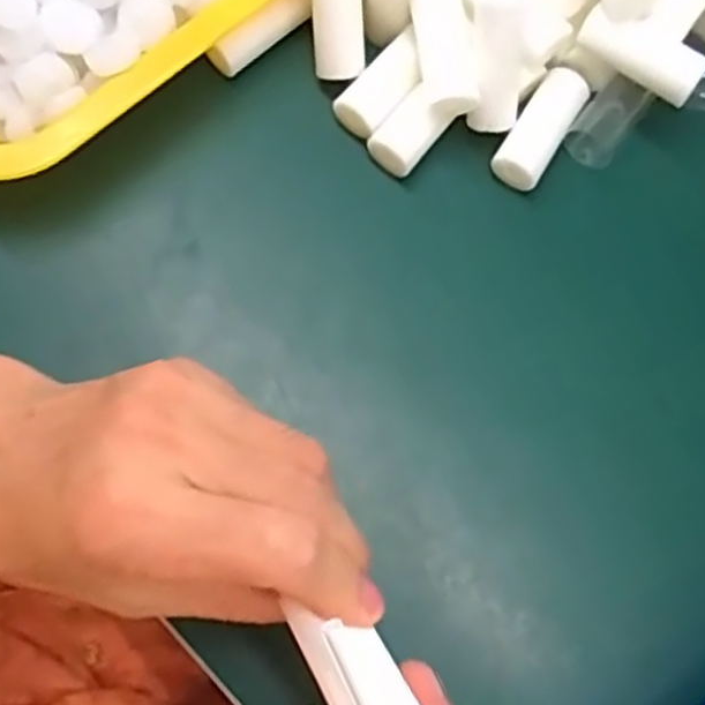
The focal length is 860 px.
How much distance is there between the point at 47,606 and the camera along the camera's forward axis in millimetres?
459

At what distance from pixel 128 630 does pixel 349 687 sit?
292 mm

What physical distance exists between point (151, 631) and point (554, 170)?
333mm

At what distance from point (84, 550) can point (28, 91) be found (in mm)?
196

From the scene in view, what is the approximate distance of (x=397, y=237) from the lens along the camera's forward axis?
35.0 cm

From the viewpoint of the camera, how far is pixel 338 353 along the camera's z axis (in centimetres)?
33.8

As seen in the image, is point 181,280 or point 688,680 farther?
point 181,280

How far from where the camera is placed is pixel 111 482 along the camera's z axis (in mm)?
207

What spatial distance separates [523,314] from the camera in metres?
0.347

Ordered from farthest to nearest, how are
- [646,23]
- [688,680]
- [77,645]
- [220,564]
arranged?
[77,645] > [646,23] > [688,680] > [220,564]

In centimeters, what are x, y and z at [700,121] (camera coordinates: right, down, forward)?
(14.5, -9.6, 35.4)

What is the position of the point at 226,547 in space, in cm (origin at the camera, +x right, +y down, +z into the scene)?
(-3.0, 4.6, 20.6)

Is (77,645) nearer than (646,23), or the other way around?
(646,23)

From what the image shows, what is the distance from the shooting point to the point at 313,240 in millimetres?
349

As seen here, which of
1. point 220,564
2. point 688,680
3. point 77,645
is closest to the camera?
point 220,564

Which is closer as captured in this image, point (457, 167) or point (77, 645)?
point (457, 167)

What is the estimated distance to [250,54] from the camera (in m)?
0.357

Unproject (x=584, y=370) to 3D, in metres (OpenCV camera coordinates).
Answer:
(0.092, 0.007, 0.340)

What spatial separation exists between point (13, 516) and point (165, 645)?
0.956 ft

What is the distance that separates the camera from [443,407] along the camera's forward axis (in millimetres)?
334

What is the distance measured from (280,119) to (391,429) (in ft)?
0.456

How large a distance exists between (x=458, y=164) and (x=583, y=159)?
2.04 inches

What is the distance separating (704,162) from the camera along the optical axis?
35.3 centimetres
